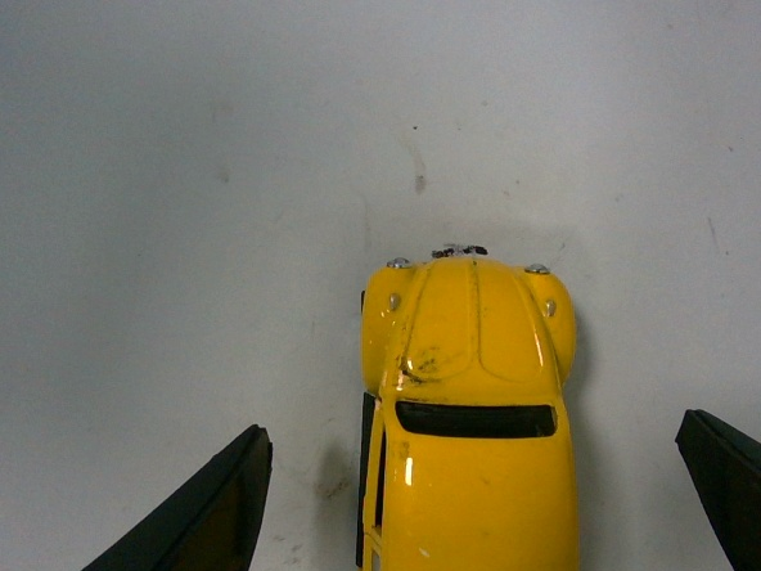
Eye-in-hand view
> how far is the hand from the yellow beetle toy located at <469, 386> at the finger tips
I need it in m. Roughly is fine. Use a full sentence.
From the fingertips, the distance to the yellow beetle toy located at <469, 386> comes to 0.01 m.
